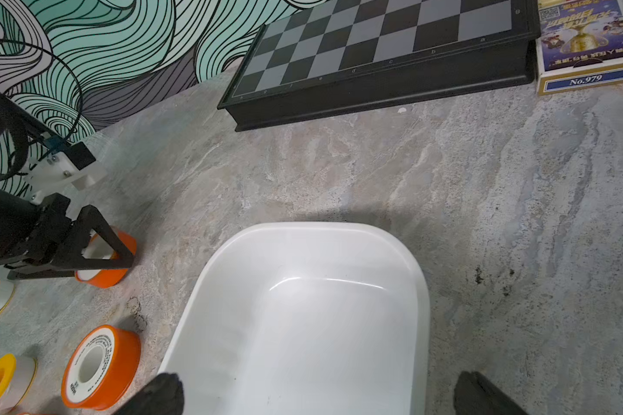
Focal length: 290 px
Operator: If a hook dragged the storage box located at x=587, y=44 horizontally until it lined up with the picture's centre, would it move left or right?
Robot: left
Operator: Viewing the camera frame correctly, on which side of the gripper is the orange-rimmed spool located at x=102, y=365, left or right?
Robot: left
